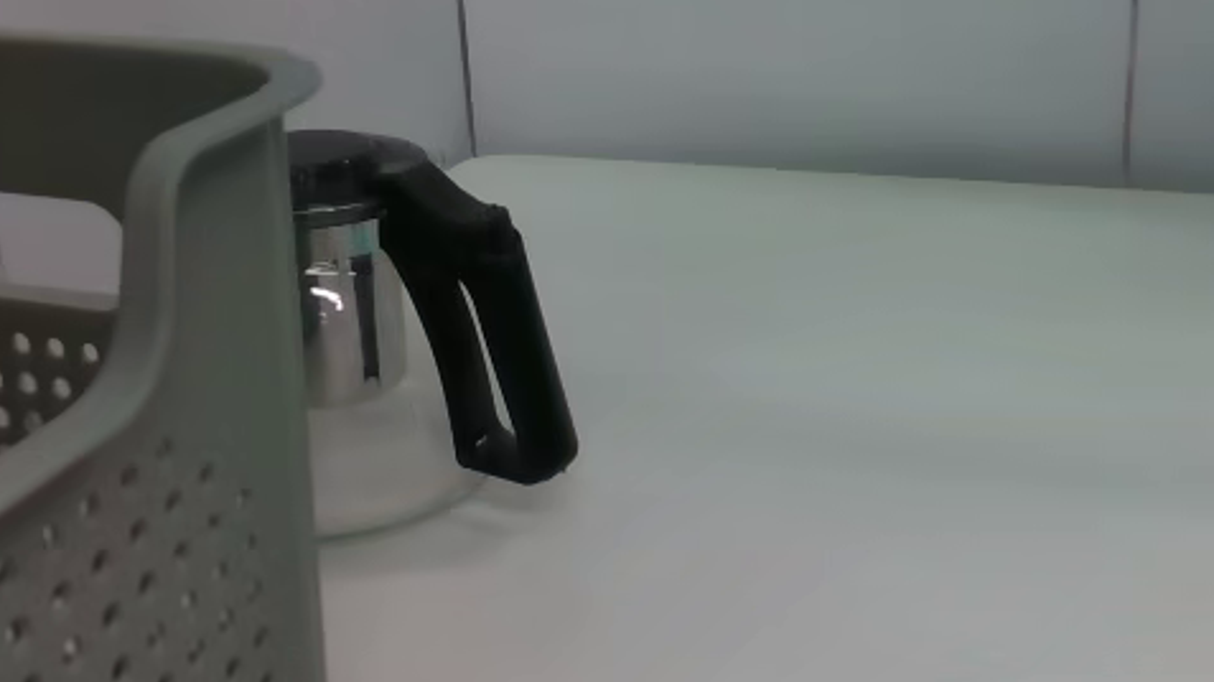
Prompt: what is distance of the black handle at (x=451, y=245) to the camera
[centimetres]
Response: It's roughly 46.9 cm from the lens.

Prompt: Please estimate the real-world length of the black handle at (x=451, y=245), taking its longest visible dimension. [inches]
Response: 4.2 in, roughly.

